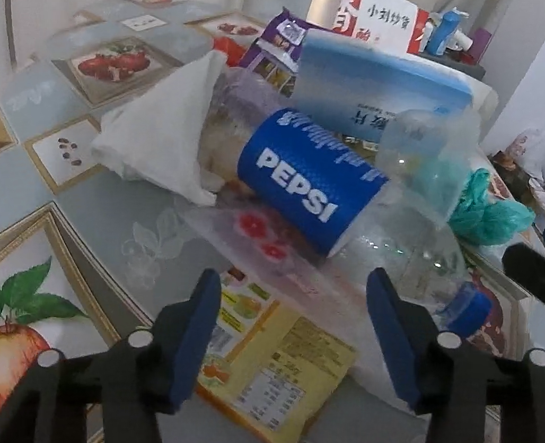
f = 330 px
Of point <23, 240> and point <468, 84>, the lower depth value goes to point <23, 240>.
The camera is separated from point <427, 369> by 6.8 centimeters.
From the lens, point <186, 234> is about 20.1 centimeters away.
